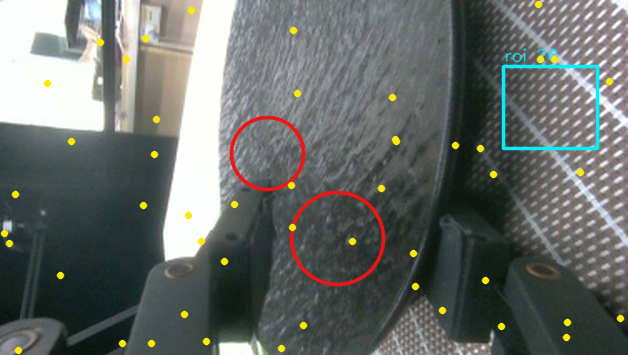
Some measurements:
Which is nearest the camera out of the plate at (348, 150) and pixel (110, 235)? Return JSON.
{"estimate": "plate at (348, 150)"}
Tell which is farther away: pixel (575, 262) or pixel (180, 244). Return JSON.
{"estimate": "pixel (180, 244)"}
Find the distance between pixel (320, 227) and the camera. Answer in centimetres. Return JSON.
{"estimate_cm": 15.0}
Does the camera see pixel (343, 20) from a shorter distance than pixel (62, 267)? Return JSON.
{"estimate": true}
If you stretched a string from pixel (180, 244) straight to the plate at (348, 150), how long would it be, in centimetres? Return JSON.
{"estimate_cm": 51.6}
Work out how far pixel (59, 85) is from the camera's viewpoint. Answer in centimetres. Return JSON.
{"estimate_cm": 303.2}
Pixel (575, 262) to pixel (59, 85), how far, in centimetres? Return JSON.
{"estimate_cm": 378.1}
